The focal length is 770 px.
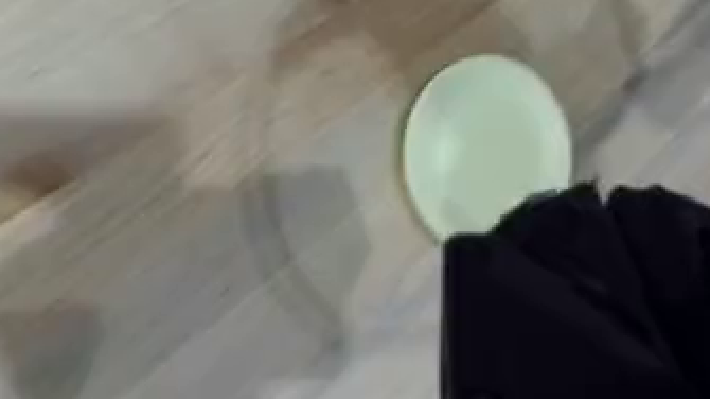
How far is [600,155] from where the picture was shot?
19.07 inches

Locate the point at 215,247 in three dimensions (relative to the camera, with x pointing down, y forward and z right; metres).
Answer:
(0.023, 0.385, -0.067)

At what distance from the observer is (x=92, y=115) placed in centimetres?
36.4

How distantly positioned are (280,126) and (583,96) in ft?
0.665

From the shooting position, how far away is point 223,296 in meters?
0.386

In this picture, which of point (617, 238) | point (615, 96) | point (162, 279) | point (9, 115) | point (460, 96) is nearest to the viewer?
point (617, 238)

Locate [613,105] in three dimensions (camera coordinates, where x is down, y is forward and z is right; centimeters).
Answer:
(-6.1, 48.9, 16.9)

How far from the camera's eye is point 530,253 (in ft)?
0.538

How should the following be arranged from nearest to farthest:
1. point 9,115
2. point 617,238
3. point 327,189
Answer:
point 617,238 → point 9,115 → point 327,189

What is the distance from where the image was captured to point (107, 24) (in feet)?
1.204

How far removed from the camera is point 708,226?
168 millimetres

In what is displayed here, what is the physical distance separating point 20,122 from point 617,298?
286mm

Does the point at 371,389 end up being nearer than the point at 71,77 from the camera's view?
No

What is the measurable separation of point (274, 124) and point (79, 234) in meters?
0.105

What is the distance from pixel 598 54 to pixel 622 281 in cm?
36.0

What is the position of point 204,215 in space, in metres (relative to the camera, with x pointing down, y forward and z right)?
(0.007, 0.383, -0.072)

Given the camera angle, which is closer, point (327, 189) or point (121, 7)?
point (121, 7)

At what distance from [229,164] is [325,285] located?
79mm

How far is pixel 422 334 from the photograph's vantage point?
0.430 m

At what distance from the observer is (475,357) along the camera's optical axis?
0.137 metres

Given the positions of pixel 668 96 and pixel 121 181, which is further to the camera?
pixel 668 96

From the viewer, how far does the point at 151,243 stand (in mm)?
373
